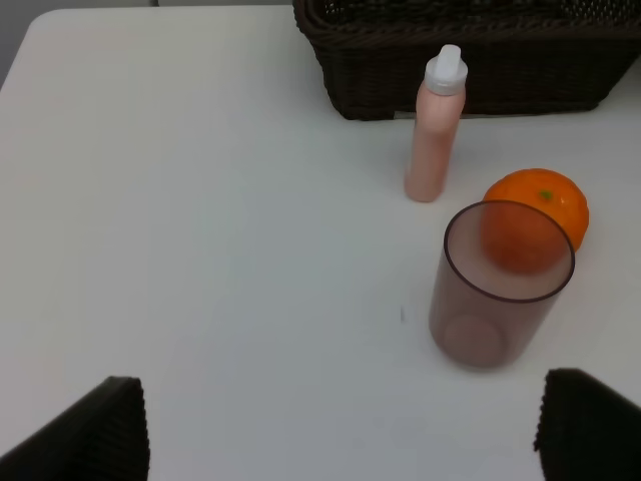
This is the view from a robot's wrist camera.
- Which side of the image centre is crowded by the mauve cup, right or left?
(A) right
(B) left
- A
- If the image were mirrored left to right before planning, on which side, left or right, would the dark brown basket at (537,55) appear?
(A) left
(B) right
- A
